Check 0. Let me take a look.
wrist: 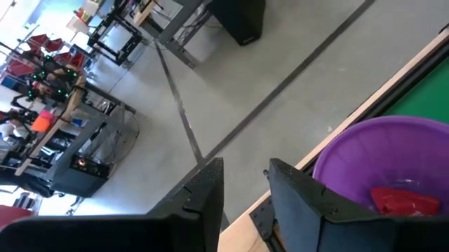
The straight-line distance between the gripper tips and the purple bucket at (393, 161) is 30.1 centimeters.
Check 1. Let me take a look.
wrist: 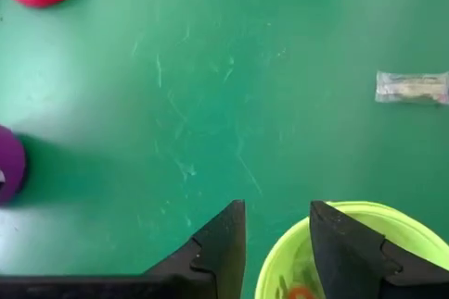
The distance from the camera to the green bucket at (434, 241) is 20.0 centimeters.
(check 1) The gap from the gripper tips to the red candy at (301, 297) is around 21.1 centimeters.
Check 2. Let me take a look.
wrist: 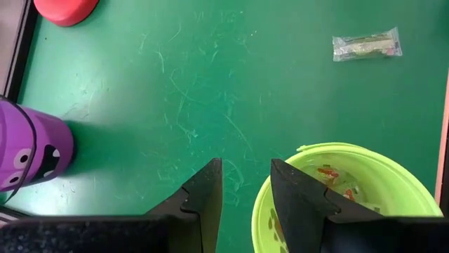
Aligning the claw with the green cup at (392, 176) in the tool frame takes 13.1 centimeters to the right and 4.8 centimeters down.
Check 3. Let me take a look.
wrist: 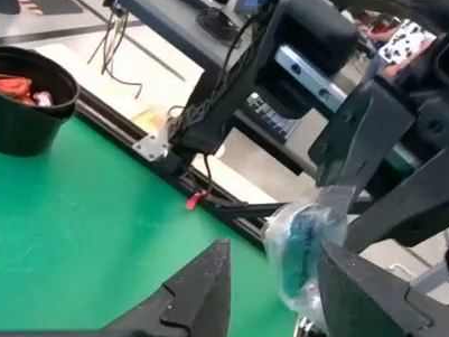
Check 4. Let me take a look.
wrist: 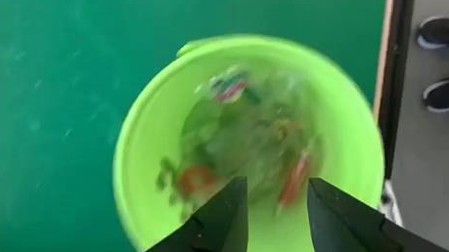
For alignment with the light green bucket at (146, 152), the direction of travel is left.
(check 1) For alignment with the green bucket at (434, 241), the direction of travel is right.
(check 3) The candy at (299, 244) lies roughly 2.5 centimeters from the fingertips.
